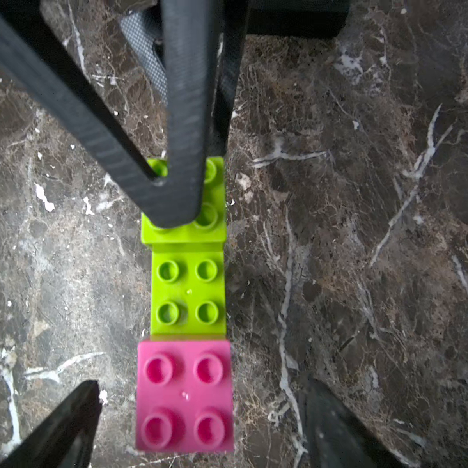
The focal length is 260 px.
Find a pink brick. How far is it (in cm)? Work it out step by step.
Pixel: (184, 382)
Opposite edges: (136, 397), (232, 396)
Span in pixels = sqrt((232 - 136)^2 + (397 - 396)^2) = 96 px
True span: about 3.0 cm
Depth = focal length * true span / span in pixels = 260 * 3.0 / 96 = 8.1 cm
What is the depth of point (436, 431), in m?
0.21
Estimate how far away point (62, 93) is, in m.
0.06
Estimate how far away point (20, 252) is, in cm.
24.7
